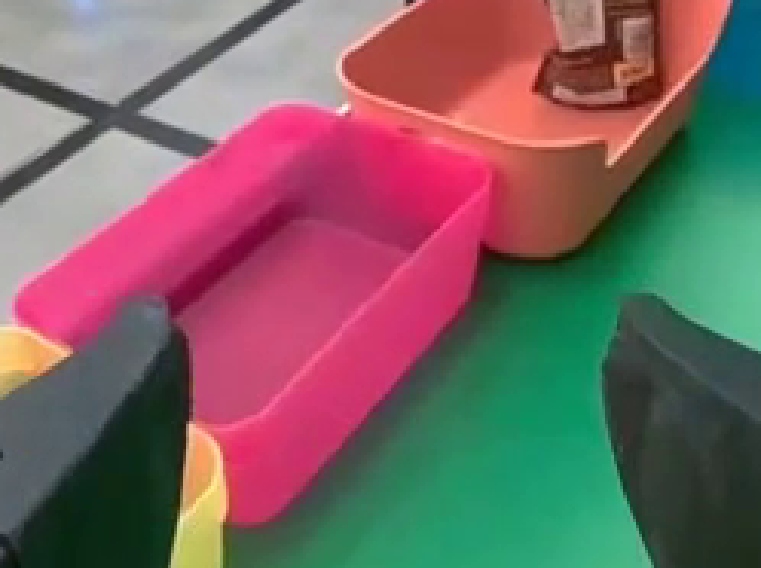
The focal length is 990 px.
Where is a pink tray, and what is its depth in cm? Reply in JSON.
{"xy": [304, 242], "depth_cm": 51.3}
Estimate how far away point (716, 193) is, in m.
0.519
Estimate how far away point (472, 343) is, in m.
0.446
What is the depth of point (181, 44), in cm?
263.3
